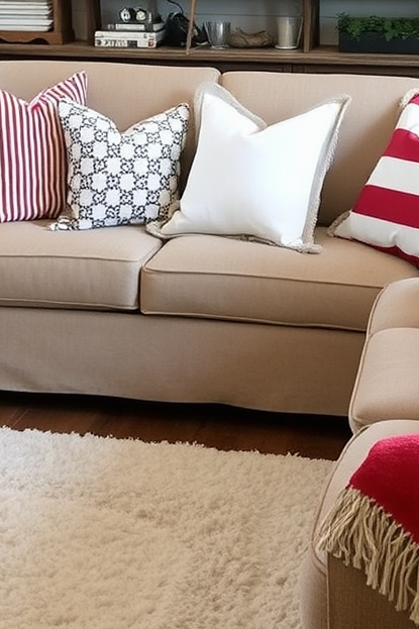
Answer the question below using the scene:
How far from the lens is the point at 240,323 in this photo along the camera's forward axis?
323cm

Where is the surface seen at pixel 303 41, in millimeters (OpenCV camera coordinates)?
(389, -1124, 4803)

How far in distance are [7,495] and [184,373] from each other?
24.9 inches

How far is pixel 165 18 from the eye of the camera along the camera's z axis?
525 centimetres

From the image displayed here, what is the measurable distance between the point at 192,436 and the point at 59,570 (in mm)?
776

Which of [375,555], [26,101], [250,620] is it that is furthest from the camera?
[26,101]

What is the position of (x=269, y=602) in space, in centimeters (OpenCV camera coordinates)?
(12, 57, 247)

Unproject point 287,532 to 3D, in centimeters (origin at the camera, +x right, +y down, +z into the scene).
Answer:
(17, 48, 273)

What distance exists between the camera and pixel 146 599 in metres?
2.48

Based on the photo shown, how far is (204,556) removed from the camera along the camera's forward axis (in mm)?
2630

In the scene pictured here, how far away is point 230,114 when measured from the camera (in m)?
3.44

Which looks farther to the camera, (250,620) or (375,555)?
(250,620)

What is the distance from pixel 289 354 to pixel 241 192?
47 centimetres

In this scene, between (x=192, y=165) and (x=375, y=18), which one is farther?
(x=375, y=18)

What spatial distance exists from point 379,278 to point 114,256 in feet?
2.35

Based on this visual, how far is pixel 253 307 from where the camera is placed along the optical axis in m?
3.17

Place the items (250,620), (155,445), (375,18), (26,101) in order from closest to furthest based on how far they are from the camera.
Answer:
(250,620) < (155,445) < (26,101) < (375,18)

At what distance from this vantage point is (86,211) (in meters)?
3.47

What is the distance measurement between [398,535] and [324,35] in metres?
4.00

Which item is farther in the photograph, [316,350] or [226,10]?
[226,10]

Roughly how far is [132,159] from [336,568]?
2155 mm

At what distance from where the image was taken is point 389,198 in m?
3.23

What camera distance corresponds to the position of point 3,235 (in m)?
3.38
